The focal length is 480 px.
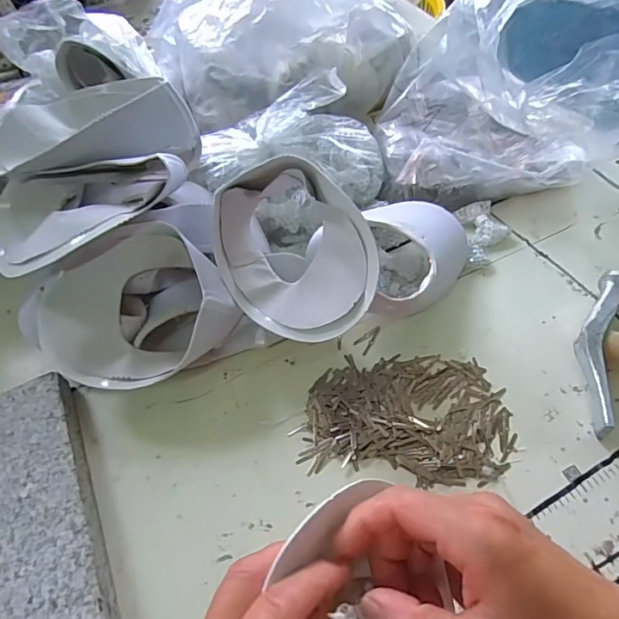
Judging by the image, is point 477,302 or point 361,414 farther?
point 477,302

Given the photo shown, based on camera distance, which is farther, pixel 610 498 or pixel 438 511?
pixel 610 498

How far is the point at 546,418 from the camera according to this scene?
1.180 ft

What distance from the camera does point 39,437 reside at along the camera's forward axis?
0.379 metres

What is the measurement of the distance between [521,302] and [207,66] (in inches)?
16.27

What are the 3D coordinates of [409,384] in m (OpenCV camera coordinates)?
(0.082, 0.061, 0.389)

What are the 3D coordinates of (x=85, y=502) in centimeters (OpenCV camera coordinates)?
(-15.8, 13.6, 34.9)

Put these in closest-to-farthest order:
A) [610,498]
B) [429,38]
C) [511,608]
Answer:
[511,608] < [610,498] < [429,38]

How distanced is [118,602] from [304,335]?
0.711 feet

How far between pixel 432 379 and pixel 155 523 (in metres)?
0.236

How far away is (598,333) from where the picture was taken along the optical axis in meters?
0.367

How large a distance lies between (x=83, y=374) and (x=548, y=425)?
0.359m

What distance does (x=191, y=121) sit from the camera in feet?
1.471

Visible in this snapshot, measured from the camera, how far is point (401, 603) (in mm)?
210

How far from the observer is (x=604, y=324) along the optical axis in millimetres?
369

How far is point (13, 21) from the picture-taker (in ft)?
1.581

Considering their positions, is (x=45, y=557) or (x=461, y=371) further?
(x=461, y=371)

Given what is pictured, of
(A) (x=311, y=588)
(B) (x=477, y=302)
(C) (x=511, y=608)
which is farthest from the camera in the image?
(B) (x=477, y=302)

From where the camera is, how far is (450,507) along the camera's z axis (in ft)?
0.687

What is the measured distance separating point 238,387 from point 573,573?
278mm

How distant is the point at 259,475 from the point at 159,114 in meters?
0.313

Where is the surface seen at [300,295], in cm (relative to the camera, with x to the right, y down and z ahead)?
(-0.6, -1.1, 37.3)

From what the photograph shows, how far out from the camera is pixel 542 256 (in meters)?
0.449
